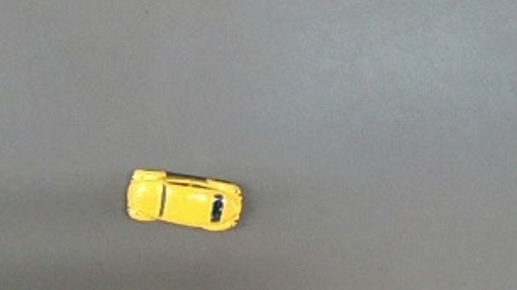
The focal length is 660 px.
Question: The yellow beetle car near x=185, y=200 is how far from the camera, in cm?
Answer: 57.9

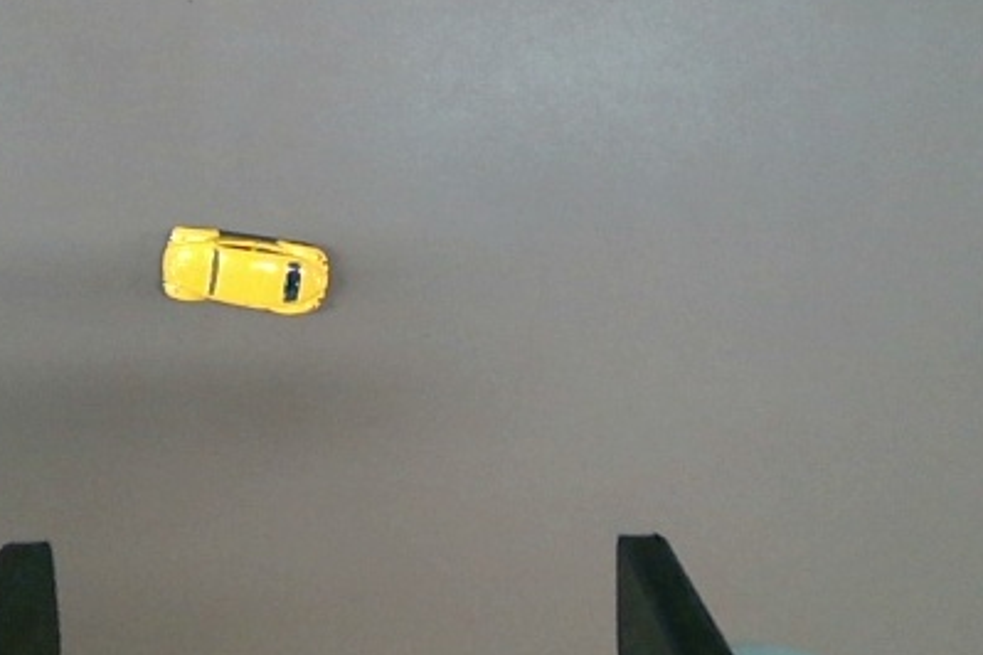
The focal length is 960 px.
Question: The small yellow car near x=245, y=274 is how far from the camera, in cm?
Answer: 58.5

